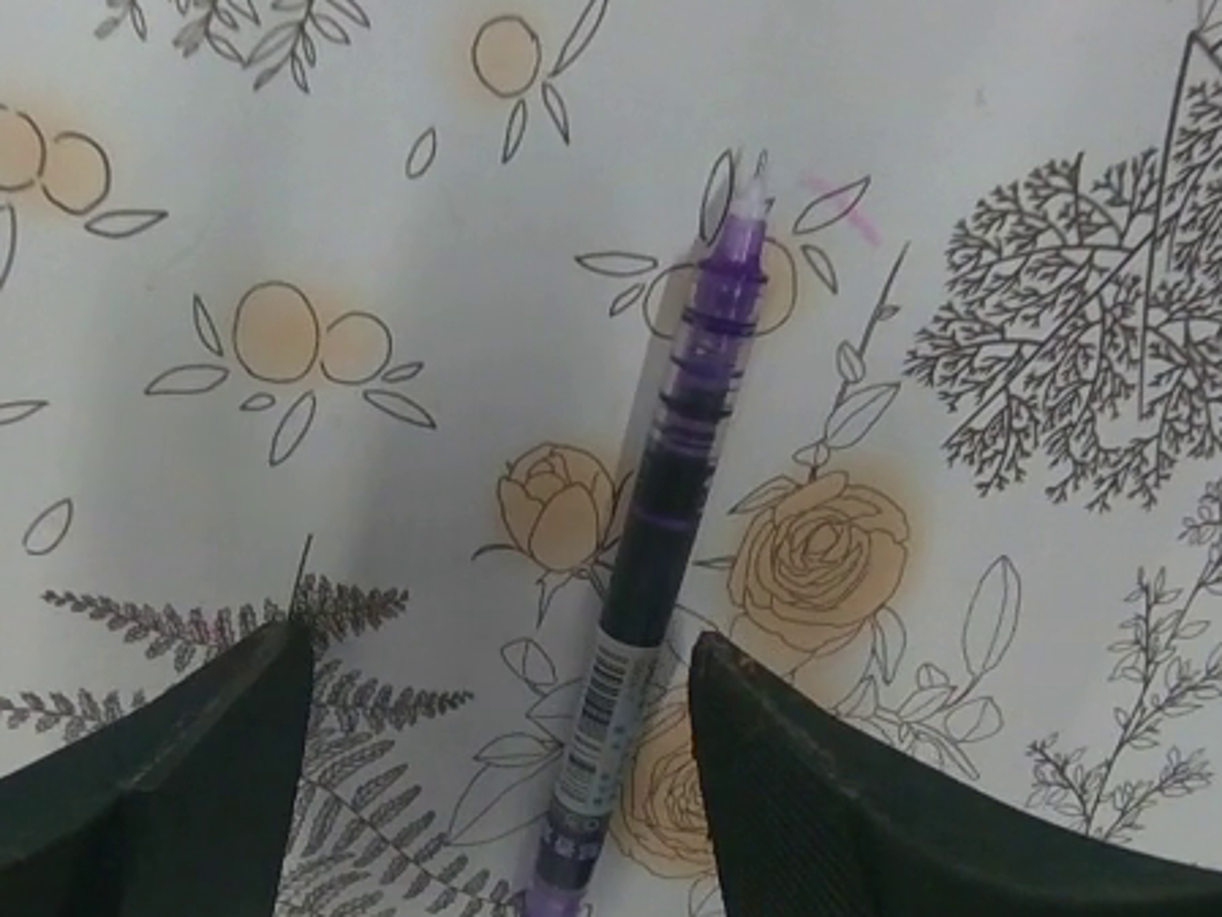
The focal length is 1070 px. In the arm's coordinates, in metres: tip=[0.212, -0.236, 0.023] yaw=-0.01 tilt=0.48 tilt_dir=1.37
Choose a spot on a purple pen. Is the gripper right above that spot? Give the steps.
Purple pen: at (657, 572)
Spot straight below the gripper: (488, 631)
Gap right in the image ~ 0.023 m
Gap up in the image ~ 0.012 m
Image right, in the arm's axes = (cos(yaw), sin(yaw)) = (cos(-0.01), sin(-0.01)) = (1.000, -0.010)
Image up, in the arm's axes = (-sin(yaw), cos(yaw)) = (0.010, 1.000)
Move = gap right * image right + gap up * image up = 0.023 * (1.000, -0.010) + 0.012 * (0.010, 1.000) = (0.023, 0.012) m
New position = tip + move = (0.212, -0.236) + (0.023, 0.012) = (0.235, -0.224) m
Length of the move = sqrt(0.023**2 + 0.012**2) = 0.026 m
Lined up (within 0.02 m)? 0.026 >= 0.02, so no
